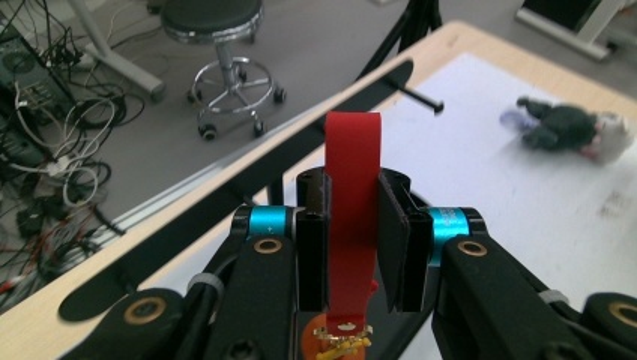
- What's the distance from my viewpoint to pixel (66, 228) (centimetres)?
- 105.0 centimetres from the camera.
- I'd like the distance from the camera to the red strap at (350, 218). Measure in centimetres.
- I'd say 9.6 centimetres.
- I'd like to know which is nearer the camera: pixel (341, 89) or pixel (430, 80).
- Pixel (430, 80).
- What depth does the camera see pixel (585, 263) at (centimetres)?
- Looks like 34.9 centimetres.
- Report the depth value at pixel (3, 204). Measure in centimetres.
- Around 109.4 centimetres.
- Work out how far pixel (125, 77) is from the camera's viewpoint. Measure in centimetres.
- Looks like 147.3 centimetres.
- Depth estimate for pixel (361, 177), please. Measure in centimetres.
- About 9.3 centimetres.
- Calculate the distance from the red strap at (350, 218) to pixel (341, 89). Measure in centimetres.
- About 146.2 centimetres, straight-line.
